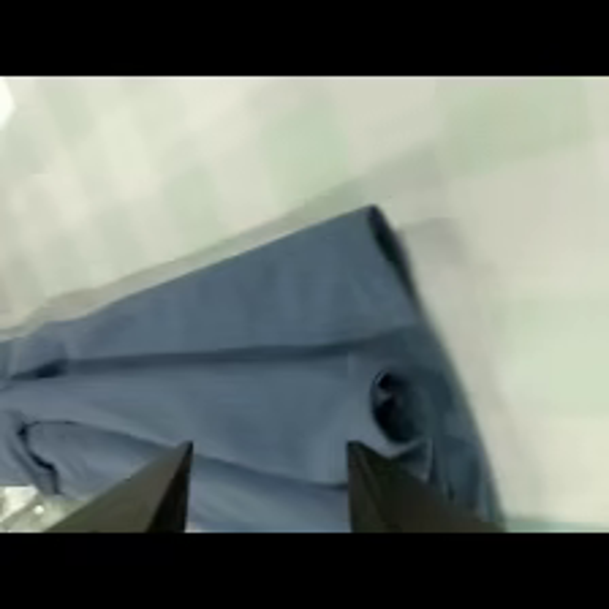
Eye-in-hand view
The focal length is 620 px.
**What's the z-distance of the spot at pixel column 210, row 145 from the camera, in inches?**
10.3 inches

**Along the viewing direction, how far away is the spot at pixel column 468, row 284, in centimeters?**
20.1 centimeters

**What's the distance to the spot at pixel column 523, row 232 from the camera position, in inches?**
7.1 inches

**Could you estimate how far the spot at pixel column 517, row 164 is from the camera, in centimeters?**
17.3 centimeters

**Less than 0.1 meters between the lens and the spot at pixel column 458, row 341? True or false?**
false

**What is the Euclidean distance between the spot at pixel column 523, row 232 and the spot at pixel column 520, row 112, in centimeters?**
3.3 centimeters

